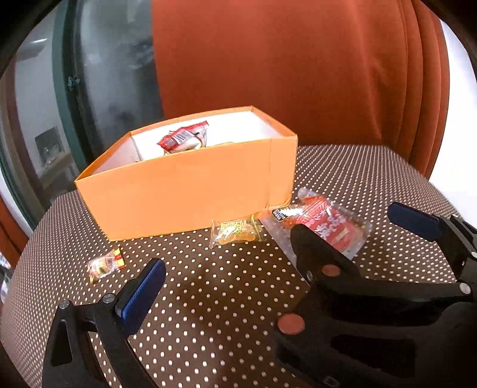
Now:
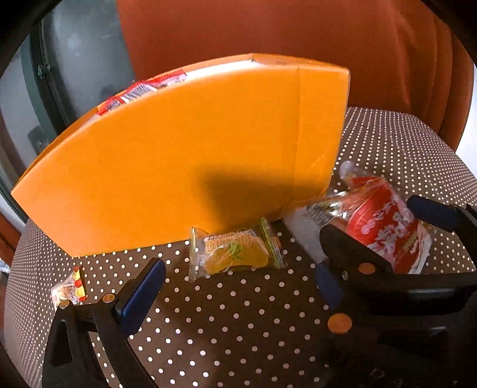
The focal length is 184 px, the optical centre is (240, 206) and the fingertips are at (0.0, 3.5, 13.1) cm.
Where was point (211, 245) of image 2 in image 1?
[221, 228]
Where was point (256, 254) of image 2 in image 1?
[248, 233]
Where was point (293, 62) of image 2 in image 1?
[274, 124]
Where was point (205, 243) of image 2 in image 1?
[218, 227]
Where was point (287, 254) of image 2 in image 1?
[266, 235]
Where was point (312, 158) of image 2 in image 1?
[281, 183]
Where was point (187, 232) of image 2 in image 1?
[207, 224]
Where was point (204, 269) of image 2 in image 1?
[218, 242]
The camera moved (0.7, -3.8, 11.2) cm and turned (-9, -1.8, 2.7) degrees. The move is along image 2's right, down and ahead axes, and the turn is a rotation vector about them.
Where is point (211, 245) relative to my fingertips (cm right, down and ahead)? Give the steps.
Same point in image 1: (221, 228)
Lens distortion: small
With the camera's turn undone = (221, 228) rotated by (9, 1.8, -2.7) degrees = (227, 200)
Disparity in y = 200 - 245 = -45 px
Pixels from centre = 200 - 206 = -6 px
Depth = (focal length * move down - pixels from centre * move ahead) / disparity = (184 * (-3.8) - (-6) * 11.2) / (-45) = (-699.2 - (-67.2)) / (-45) = -632 / (-45) = 14.0 cm
Right of the camera = (x - centre x) * depth / focal length = (211 - 240) * 14.0 / 184 = -2.2 cm
Down from the camera = (y - centre y) * depth / focal length = (245 - 206) * 14.0 / 184 = 3.0 cm
From the fingertips = (right, down, depth) - fingertips = (-2.2, 3.0, 14.0) - (0.0, 3.5, 13.1) = (-2.2, -0.5, 0.9) cm
Between the fingers? maybe
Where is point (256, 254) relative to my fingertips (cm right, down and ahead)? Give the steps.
Same point in image 1: (248, 233)
Lens distortion: small
With the camera's turn undone = (248, 233) rotated by (9, 1.8, -2.7) degrees = (254, 203)
Disparity in y = 203 - 254 = -51 px
Pixels from centre = 203 - 206 = -3 px
Depth = (focal length * move down - pixels from centre * move ahead) / disparity = (184 * (-3.8) - (-3) * 11.2) / (-51) = (-699.2 - (-33.6)) / (-51) = -665.6 / (-51) = 13.1 cm
Right of the camera = (x - centre x) * depth / focal length = (256 - 240) * 13.1 / 184 = 1.1 cm
Down from the camera = (y - centre y) * depth / focal length = (254 - 206) * 13.1 / 184 = 3.4 cm
From the fingertips = (right, down, depth) - fingertips = (1.1, 3.4, 13.1) - (0.0, 3.5, 13.1) = (1.1, -0.1, 0.0) cm
Between the fingers? yes
